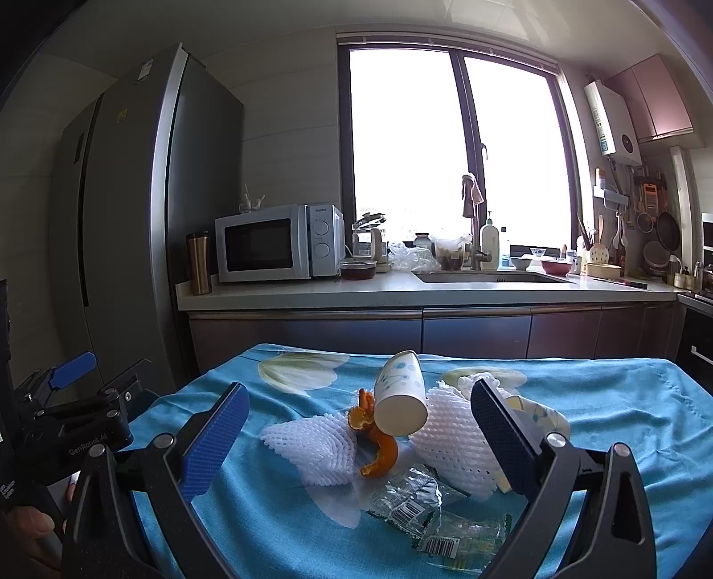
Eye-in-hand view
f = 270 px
Input: Stitching this image onto the right end of a panorama, would the grey fridge located at 147,163 sit nearer the stitch line than the far edge? Answer in JSON.
Output: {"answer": "yes"}
Input: If the camera pans steadily, which direction, left or right, makes the grey fridge located at 147,163 drop out of view soonest? Answer in JSON.
Output: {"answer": "right"}
